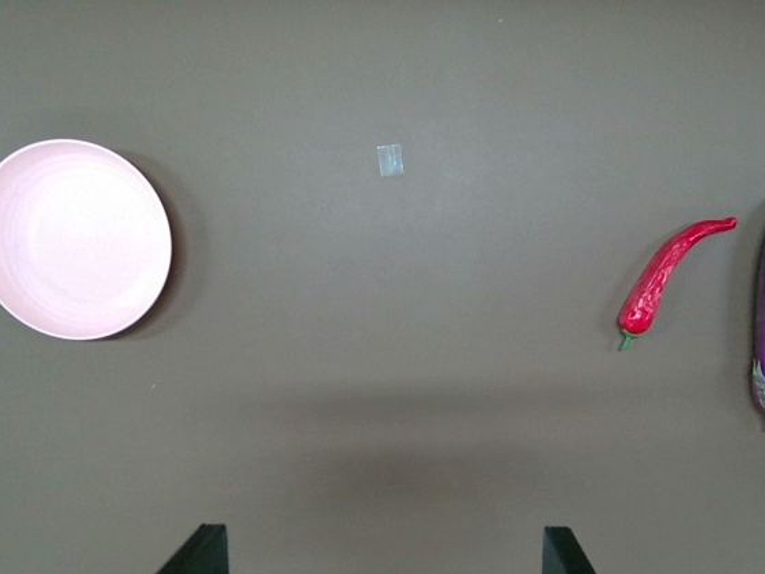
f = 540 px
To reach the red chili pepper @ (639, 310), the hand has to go right.
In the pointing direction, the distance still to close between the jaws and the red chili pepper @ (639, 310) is 37.9 centimeters.
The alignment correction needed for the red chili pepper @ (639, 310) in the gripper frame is 23.0 centimeters to the right and 5.5 centimeters up.
